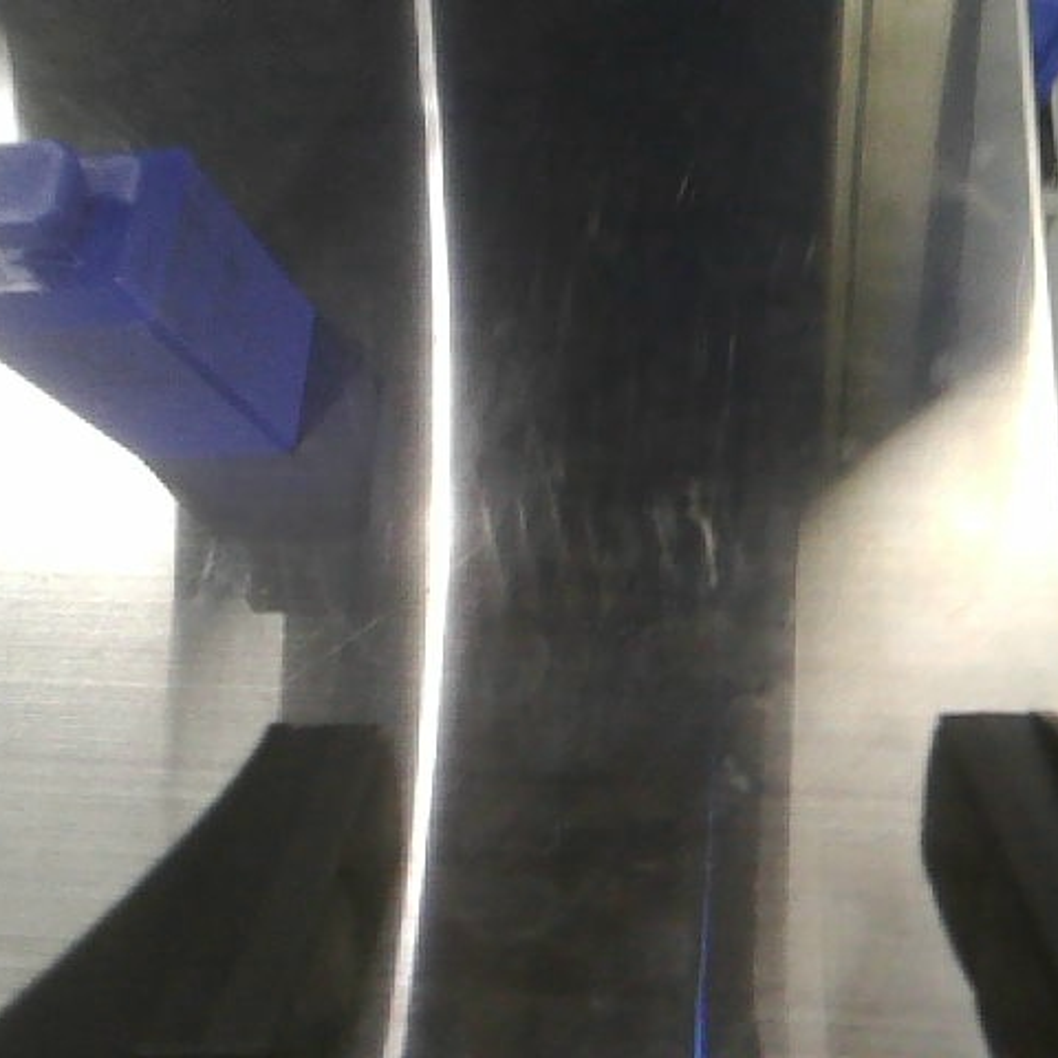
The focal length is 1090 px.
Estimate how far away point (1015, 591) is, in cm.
25.3
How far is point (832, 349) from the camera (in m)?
0.282
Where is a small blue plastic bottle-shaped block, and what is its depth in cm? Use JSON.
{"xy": [122, 287], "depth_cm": 22.6}
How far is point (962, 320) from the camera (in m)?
0.282
